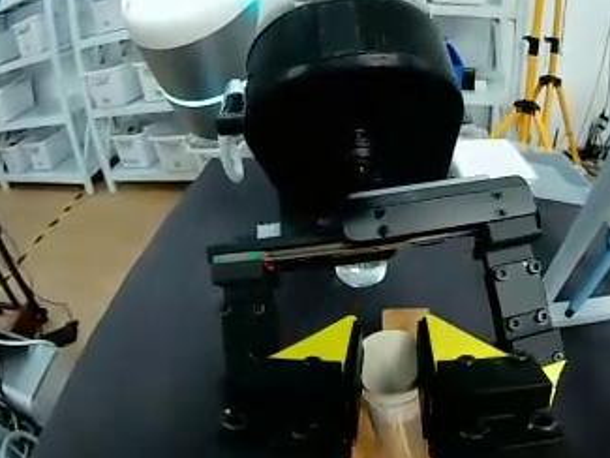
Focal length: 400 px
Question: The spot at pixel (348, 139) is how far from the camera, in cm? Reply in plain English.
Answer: The z-distance from the camera to the spot at pixel (348, 139) is 11.3 cm.

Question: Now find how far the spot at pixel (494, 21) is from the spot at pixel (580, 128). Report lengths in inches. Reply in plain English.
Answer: The distance from the spot at pixel (580, 128) to the spot at pixel (494, 21) is 38.6 in.

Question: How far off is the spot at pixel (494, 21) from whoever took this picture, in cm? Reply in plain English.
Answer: From where the picture was taken, the spot at pixel (494, 21) is about 176.4 cm away.

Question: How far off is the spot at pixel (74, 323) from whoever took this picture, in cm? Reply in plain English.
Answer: From where the picture was taken, the spot at pixel (74, 323) is about 146.0 cm away.

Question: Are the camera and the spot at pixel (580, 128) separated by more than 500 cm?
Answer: Nope

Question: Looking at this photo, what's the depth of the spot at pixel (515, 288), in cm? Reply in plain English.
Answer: In this image, the depth of the spot at pixel (515, 288) is roughly 13.2 cm.

